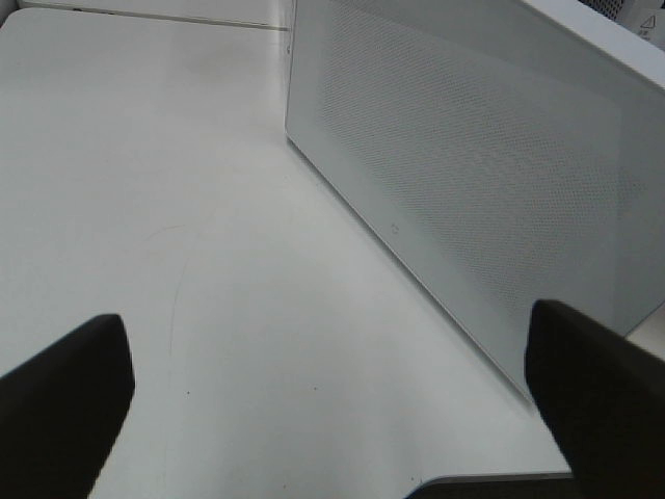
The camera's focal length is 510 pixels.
Input: 20 inches: is the point at (411, 382) farther than that from the camera?
Output: Nope
Input: 40 inches: is the point at (144, 90) farther than that from the camera?
Output: Nope
Input: 10 inches: is the point at (649, 42) farther than that from the camera?
Output: Yep
Input: 10 inches: is the point at (485, 326) farther than that from the camera?
Output: Yep
Input: 5 inches: is the point at (525, 142) farther than that from the camera?
Output: Yep
Input: 10 inches: is the point at (220, 52) farther than that from the camera?
Output: Yep
Input: What's the straight distance from the point at (485, 326) over to the point at (411, 382) (inches)? No need to be exact. Just the number.
Output: 3
